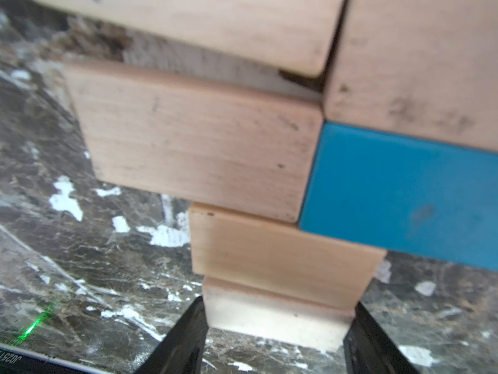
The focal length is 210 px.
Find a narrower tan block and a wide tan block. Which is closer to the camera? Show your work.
Narrower tan block: pixel (243, 309), depth ≈ 8.3 cm
Wide tan block: pixel (195, 139), depth ≈ 5.1 cm
Depths: 5.1 < 8.3
Closer: wide tan block
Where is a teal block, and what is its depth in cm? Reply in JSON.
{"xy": [444, 201], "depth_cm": 4.9}
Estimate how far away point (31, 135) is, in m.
0.077
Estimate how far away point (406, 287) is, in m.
0.088
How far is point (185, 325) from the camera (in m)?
0.074
